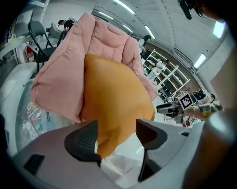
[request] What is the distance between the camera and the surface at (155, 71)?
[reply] Approximately 1.844 m
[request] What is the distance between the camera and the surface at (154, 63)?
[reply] Approximately 3.336 m
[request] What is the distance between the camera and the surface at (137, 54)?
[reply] Approximately 0.501 m
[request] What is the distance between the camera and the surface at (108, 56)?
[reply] Approximately 0.465 m
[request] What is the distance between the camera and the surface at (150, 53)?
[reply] Approximately 3.330 m
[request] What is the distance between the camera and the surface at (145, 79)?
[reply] Approximately 0.410 m
